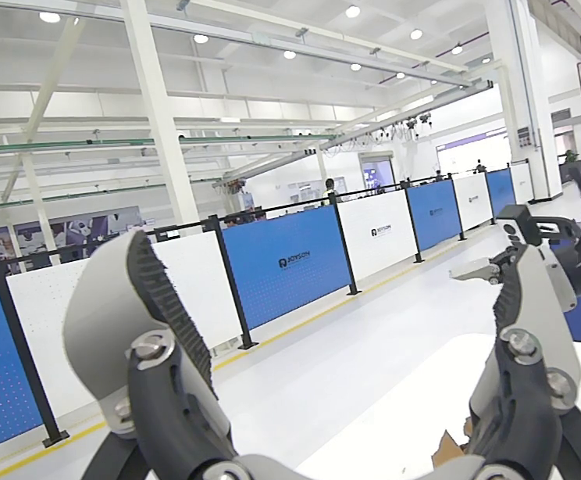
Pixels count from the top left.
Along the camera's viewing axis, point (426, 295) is 10.8 feet out.
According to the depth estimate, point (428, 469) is 1.5 feet from the camera.
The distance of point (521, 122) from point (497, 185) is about 5.5 feet.
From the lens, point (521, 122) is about 21.6 feet away.
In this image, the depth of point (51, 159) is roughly 24.6 feet.
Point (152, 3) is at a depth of 14.0 feet.
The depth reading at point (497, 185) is 19.9 feet.
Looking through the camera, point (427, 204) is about 16.1 feet away.
